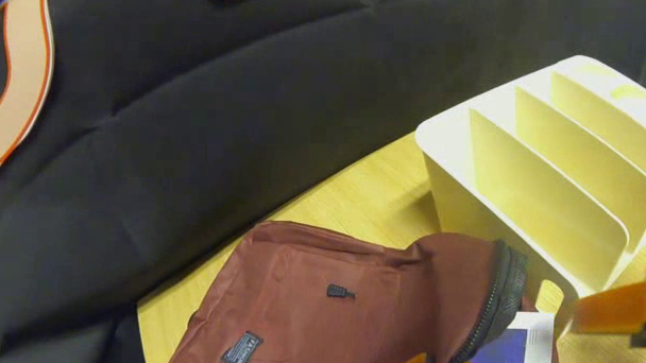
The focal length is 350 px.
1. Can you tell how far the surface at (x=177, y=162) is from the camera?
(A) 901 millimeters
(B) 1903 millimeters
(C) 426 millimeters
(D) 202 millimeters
(C)
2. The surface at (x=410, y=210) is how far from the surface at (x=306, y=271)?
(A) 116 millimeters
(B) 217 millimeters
(B)
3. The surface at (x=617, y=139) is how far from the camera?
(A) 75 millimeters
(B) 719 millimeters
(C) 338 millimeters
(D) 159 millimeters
(C)
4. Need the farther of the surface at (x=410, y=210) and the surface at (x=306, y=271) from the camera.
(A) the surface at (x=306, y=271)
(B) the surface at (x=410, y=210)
(B)
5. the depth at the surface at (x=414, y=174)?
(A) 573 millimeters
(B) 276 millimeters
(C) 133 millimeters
(A)
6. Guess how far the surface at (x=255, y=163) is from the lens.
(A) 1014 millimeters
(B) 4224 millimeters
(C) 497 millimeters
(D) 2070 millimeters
(C)
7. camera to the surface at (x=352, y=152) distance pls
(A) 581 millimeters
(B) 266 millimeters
(A)
